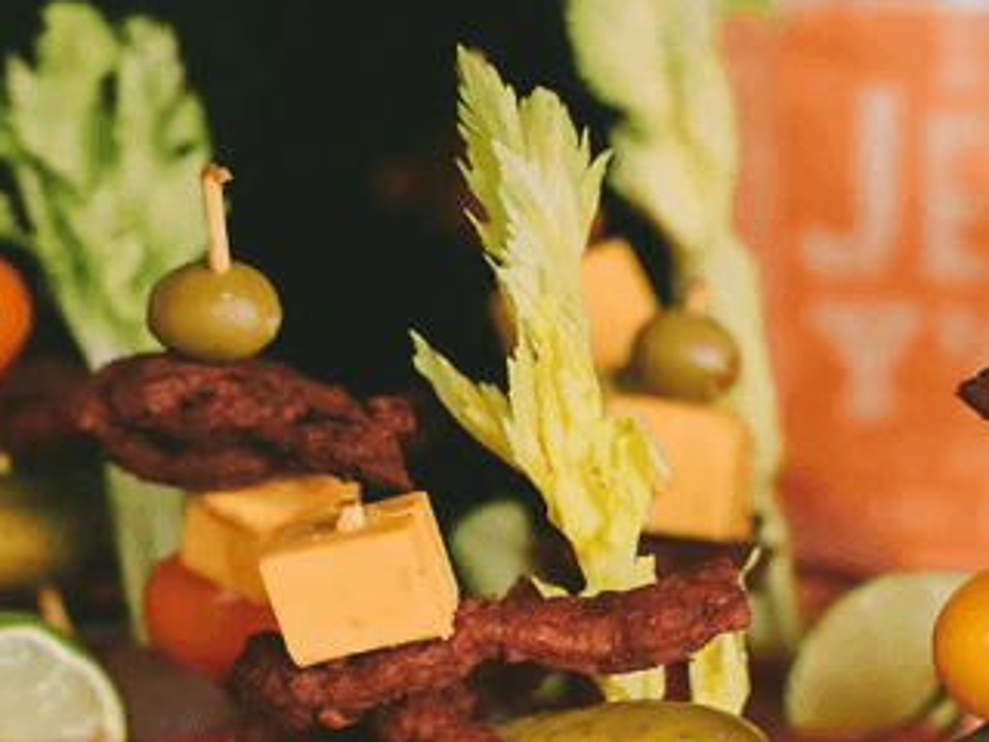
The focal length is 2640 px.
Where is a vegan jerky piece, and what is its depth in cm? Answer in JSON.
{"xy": [502, 635], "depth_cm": 34.1}
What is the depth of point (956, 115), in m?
0.514
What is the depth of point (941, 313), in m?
0.525
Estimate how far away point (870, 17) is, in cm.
50.7
